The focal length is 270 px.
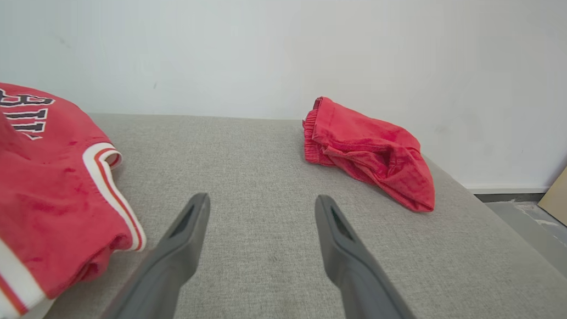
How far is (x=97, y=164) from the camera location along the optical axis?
0.19m

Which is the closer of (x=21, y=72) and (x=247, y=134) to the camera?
(x=247, y=134)

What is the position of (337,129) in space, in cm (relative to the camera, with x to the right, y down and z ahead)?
(5.8, -3.3, 30.3)

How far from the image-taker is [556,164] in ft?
3.00

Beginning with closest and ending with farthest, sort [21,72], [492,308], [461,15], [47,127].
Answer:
1. [492,308]
2. [47,127]
3. [21,72]
4. [461,15]

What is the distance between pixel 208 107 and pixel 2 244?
0.53 meters

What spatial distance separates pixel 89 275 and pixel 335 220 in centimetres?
14.2

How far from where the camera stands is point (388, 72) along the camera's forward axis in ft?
2.15

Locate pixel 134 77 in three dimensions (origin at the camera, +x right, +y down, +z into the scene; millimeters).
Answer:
(-311, -171, 553)

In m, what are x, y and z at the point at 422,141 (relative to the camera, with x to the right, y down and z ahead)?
(0.380, -0.047, 0.767)

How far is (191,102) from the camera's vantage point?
1.964 feet

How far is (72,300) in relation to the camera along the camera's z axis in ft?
0.47

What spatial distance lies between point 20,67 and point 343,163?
650 millimetres

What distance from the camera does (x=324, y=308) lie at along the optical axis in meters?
0.17

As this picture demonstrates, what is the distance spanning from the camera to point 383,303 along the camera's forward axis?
0.06m

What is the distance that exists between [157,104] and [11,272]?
53.0cm

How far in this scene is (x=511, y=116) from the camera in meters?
0.79

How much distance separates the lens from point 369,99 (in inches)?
26.69

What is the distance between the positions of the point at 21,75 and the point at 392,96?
2.667 ft

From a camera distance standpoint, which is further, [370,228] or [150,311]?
[370,228]

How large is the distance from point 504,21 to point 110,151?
84.1 cm

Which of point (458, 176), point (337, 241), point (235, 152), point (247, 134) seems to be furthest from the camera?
point (458, 176)

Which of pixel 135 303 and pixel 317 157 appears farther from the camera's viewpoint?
pixel 317 157
